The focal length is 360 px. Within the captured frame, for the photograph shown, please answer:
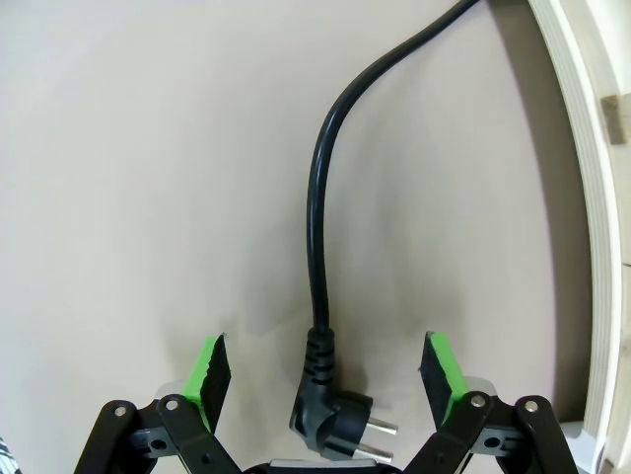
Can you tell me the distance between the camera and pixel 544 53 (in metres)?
0.155

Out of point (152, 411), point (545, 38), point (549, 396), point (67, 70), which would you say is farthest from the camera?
point (549, 396)

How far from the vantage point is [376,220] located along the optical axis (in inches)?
6.38

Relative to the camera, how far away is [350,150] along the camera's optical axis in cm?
15.9

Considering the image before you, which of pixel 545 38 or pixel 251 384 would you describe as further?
pixel 251 384

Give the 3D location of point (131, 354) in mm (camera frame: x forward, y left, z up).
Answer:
(165, 97, -58)

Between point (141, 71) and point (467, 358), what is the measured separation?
22.5 cm

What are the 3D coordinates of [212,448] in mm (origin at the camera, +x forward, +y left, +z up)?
(76, 26, -51)

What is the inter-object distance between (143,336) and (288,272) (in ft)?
0.273

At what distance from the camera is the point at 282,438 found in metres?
0.172

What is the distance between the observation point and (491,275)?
166 mm

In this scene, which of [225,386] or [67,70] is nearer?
[225,386]

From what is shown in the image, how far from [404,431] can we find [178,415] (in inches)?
5.26

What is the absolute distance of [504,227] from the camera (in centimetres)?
16.4

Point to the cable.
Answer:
(317,248)

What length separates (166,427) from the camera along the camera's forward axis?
3.31 inches

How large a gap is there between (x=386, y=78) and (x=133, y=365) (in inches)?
7.67

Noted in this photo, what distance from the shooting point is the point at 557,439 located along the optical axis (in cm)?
6.8
